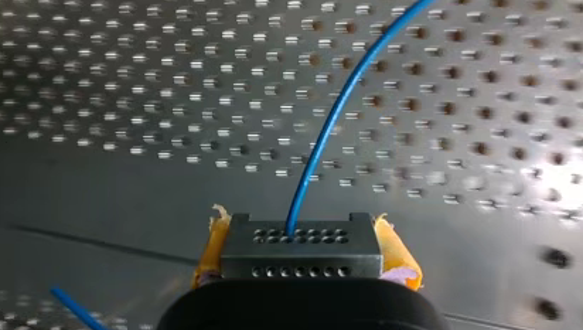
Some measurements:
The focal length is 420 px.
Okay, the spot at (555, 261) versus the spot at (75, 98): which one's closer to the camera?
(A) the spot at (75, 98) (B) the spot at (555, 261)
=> B
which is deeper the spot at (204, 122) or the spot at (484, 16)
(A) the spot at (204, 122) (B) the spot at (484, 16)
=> A
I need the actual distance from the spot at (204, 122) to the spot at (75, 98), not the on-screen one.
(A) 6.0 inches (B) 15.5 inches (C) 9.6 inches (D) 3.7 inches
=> D
